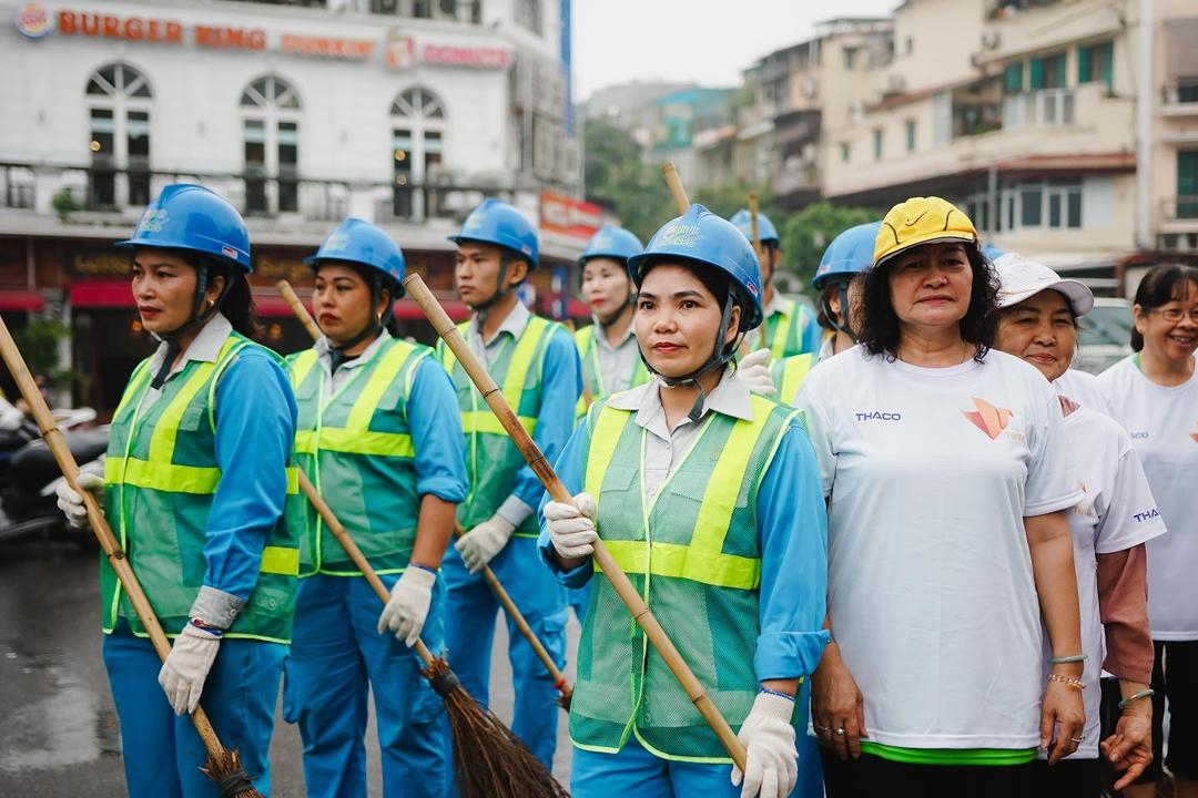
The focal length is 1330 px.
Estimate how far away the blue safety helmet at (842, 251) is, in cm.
530.9
